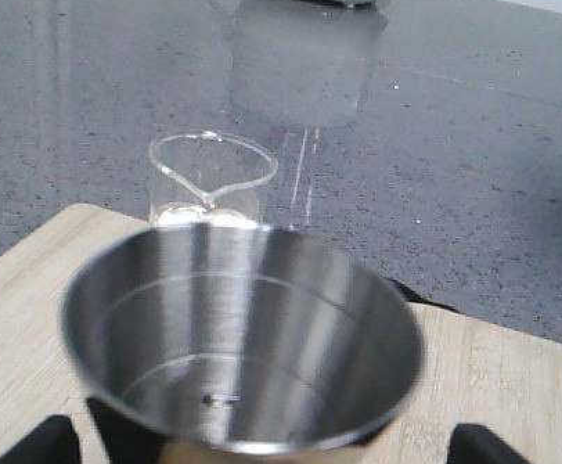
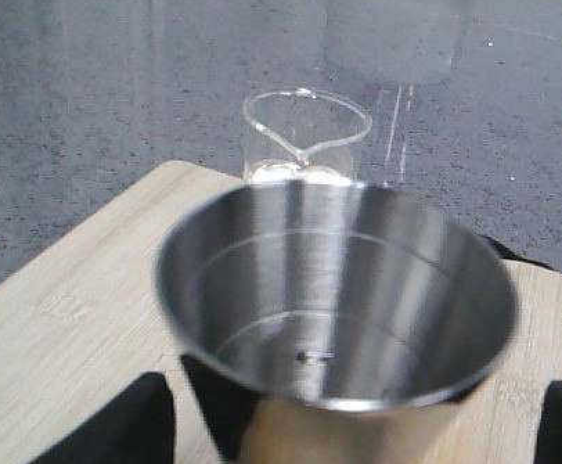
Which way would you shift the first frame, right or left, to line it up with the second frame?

right

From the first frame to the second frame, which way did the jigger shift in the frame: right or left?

right

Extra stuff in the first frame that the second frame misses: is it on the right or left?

right

